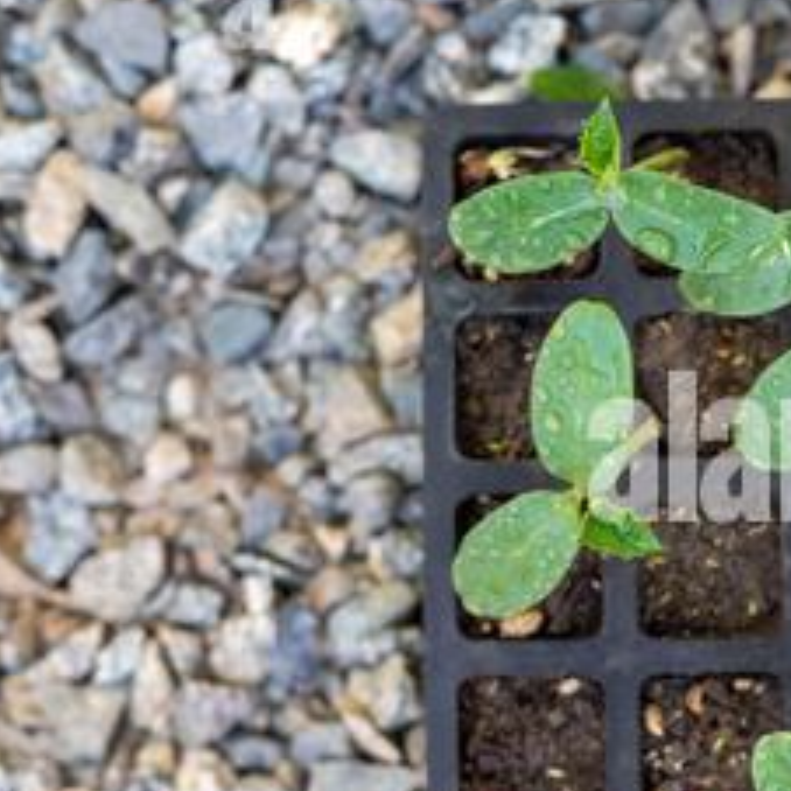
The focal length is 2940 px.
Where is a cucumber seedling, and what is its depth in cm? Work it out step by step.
Position in the image: (572, 456)
Endpoints: (512, 614), (617, 316)
Apparent span = √((617 - 512)² + (614 - 316)²) = 316 px
Physical span ≈ 7.3 cm
Distance from the camera = focal length × physical span / apparent span = 2940 × 7.3 / 316 = 67.9 cm
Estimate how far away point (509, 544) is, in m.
0.691
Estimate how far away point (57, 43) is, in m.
0.811
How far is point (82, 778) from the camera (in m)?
0.809
